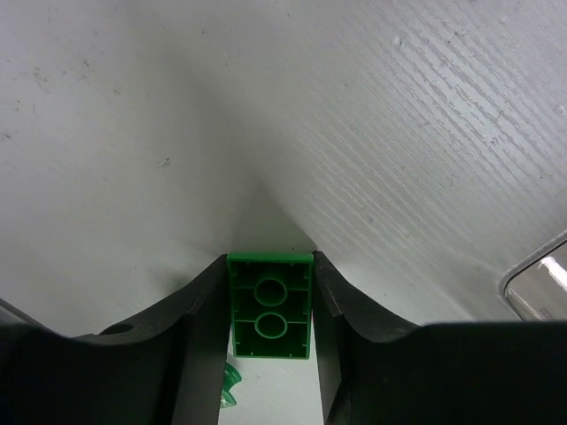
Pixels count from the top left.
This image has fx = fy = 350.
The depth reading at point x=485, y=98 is 12.3 cm.
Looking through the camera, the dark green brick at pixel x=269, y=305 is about 13.2 cm away.
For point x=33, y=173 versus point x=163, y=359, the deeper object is point x=33, y=173.
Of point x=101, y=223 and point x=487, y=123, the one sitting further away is point x=101, y=223.
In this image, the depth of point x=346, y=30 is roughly 11.7 cm.
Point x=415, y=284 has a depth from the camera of 15.4 cm.
